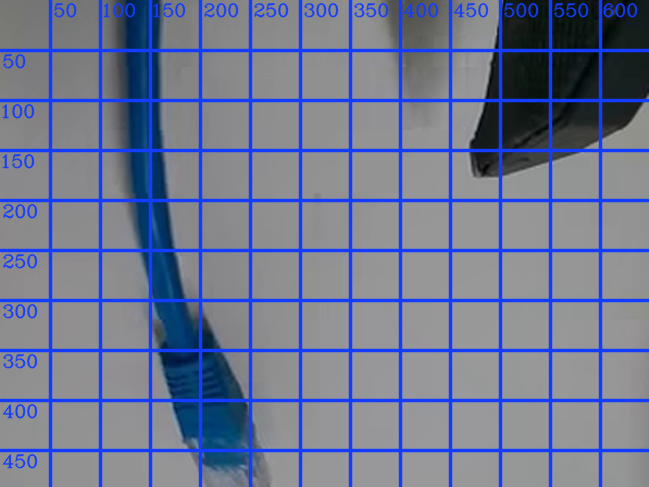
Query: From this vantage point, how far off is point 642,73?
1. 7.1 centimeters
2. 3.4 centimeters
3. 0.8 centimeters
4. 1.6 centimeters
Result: 1
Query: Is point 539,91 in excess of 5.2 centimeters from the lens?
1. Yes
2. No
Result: 1
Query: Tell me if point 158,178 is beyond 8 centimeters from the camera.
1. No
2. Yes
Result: 2
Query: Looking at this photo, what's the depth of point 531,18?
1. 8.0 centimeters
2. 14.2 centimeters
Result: 1
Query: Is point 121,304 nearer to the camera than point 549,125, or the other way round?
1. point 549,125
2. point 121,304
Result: 1
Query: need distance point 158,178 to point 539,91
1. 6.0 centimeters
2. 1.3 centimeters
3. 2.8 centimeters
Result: 1
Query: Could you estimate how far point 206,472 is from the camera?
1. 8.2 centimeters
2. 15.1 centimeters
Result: 2
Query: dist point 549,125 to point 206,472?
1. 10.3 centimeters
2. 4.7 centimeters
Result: 1
